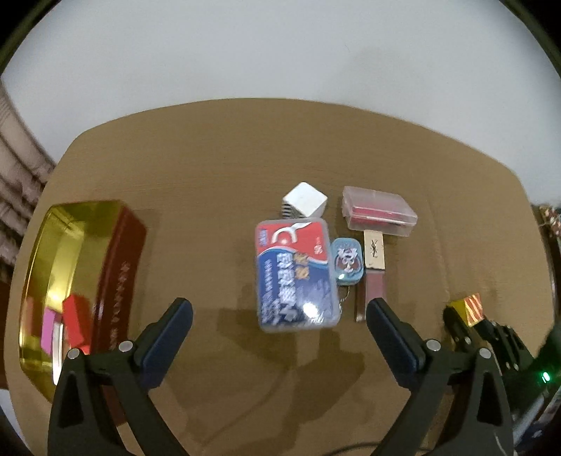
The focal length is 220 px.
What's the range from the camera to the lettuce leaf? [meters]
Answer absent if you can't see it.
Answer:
absent
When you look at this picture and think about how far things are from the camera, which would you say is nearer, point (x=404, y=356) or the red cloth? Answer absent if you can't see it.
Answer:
absent
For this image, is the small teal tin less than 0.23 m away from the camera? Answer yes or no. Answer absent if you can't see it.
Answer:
yes
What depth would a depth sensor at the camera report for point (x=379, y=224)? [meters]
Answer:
0.180
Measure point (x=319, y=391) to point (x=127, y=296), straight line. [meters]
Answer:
0.186
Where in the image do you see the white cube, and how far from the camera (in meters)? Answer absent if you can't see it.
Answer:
(x=305, y=200), 0.176 m
